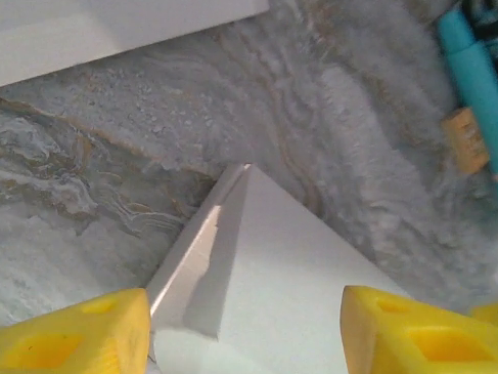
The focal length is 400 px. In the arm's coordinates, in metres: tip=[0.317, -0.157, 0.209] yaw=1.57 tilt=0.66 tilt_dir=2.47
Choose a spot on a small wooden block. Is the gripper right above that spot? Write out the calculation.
Small wooden block: pixel (461, 127)
Spot straight below the gripper: (119, 224)
Error right in the picture ≈ 0.317 m
Error up in the picture ≈ 0.080 m
Picture right, in the arm's axes = (cos(yaw), sin(yaw)) = (cos(1.57), sin(1.57)) = (0.001, 1.000)
Picture up, in the arm's axes = (-sin(yaw), cos(yaw)) = (-1.000, 0.001)
Move = error right × picture right + error up × picture up = 0.317 × (0.001, 1.000) + 0.080 × (-1.000, 0.001) = (-0.080, 0.317) m
Target = tip + move = (0.317, -0.157) + (-0.080, 0.317) = (0.237, 0.160) m
Distance to move = √((-0.080)² + 0.317²) = 0.327 m
Lined up (within 0.02 m)? 0.327 ≥ 0.02, so no
